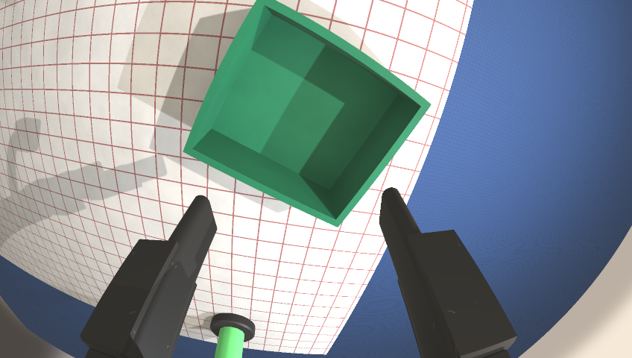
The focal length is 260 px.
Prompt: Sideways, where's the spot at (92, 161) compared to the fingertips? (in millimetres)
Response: left 298 mm

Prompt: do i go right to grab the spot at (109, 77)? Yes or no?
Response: no

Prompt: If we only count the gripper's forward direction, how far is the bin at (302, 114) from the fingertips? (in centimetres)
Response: 16.8 cm

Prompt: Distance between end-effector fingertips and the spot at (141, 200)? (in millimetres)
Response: 297 mm

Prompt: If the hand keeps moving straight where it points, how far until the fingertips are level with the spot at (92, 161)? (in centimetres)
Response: 16.0 cm

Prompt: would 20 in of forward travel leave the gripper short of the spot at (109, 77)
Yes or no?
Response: no

